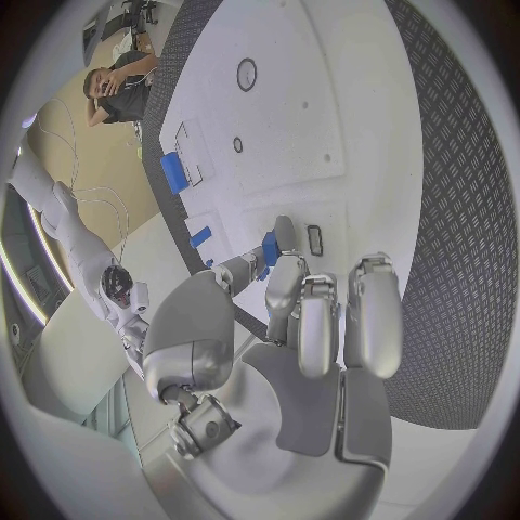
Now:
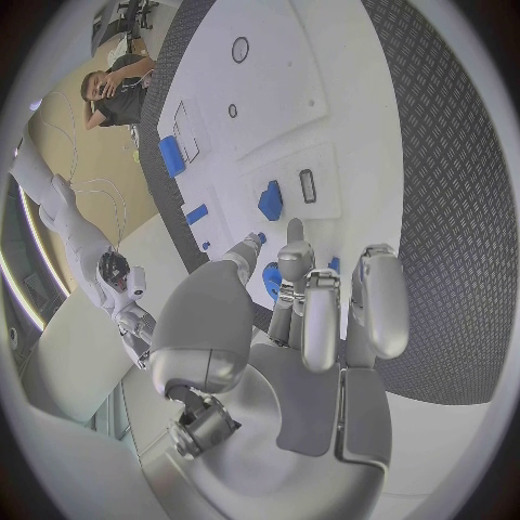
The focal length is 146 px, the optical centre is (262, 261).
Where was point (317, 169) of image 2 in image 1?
[327, 228]
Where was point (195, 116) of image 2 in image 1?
[197, 139]
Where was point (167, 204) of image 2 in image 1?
[170, 212]
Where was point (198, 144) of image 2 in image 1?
[202, 172]
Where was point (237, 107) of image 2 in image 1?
[243, 142]
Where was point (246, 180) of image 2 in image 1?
[251, 217]
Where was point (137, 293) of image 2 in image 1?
[140, 309]
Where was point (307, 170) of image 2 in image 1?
[315, 226]
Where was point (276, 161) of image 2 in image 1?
[284, 208]
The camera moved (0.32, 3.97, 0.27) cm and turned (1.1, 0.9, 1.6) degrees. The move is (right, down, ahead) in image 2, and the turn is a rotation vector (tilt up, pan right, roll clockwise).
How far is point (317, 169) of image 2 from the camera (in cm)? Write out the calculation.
Same point in image 1: (327, 228)
Lens distortion: too large to triangulate
Depth ≈ 10.6 cm
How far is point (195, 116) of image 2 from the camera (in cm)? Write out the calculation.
Same point in image 1: (197, 139)
Lens distortion: too large to triangulate
Depth ≈ 15.2 cm
